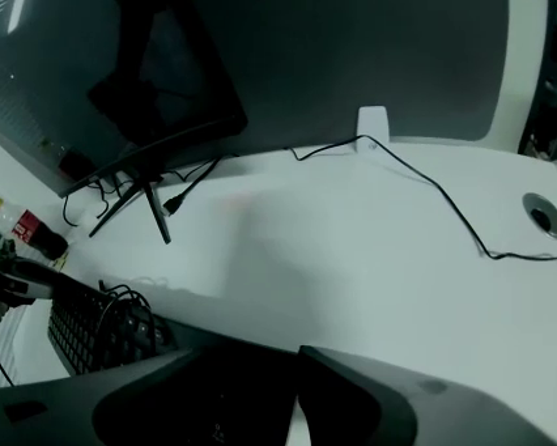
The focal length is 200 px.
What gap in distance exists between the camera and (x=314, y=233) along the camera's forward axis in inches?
7.63

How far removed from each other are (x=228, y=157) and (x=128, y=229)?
0.229m

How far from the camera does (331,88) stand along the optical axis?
0.216 m

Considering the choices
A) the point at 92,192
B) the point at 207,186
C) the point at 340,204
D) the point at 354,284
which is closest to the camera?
the point at 354,284

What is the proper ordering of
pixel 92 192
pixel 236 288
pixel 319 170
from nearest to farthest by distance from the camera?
pixel 236 288 → pixel 319 170 → pixel 92 192

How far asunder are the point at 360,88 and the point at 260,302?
25.2cm

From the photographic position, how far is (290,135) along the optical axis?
0.938 ft

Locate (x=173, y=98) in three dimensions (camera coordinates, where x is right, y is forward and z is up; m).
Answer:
(-0.084, 0.144, 0.108)

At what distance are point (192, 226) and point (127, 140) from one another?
0.135 metres

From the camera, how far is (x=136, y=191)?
1.226ft

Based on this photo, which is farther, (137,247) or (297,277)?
(137,247)

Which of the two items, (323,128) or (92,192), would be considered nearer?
(323,128)

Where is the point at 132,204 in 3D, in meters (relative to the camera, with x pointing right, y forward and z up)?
(-0.316, 0.372, 0.050)

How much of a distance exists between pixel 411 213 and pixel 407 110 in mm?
131

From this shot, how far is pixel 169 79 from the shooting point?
0.422 feet

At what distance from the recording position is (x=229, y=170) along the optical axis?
1.062 ft

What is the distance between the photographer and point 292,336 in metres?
0.135

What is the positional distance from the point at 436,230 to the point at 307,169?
165 millimetres

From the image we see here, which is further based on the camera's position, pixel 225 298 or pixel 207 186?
pixel 207 186

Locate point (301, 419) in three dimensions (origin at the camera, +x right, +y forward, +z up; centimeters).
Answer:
(2.1, 10.2, -13.8)

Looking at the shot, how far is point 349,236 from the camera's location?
18.2cm

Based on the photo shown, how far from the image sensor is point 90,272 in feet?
0.881

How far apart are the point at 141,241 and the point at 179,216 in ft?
0.253
